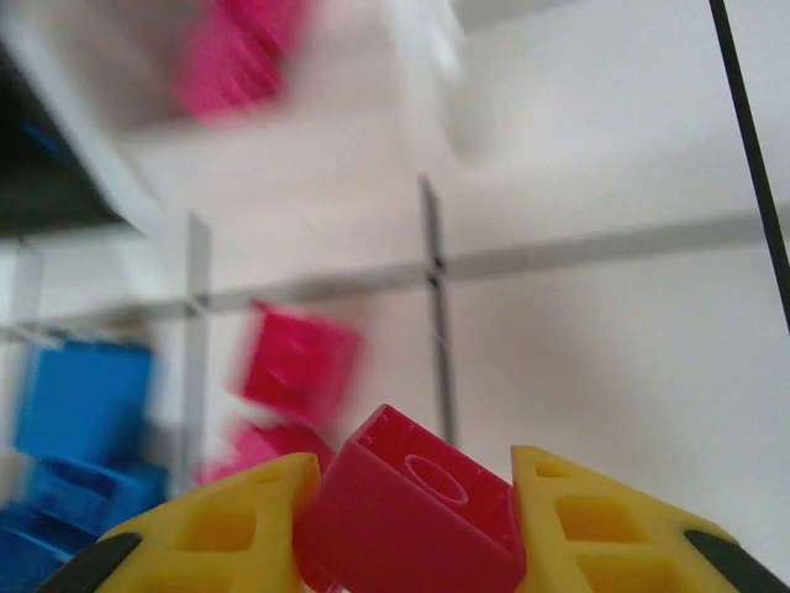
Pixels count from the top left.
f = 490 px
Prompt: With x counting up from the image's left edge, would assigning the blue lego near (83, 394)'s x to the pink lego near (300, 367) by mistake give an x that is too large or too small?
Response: too small

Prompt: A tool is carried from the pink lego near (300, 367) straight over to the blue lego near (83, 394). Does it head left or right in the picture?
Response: left

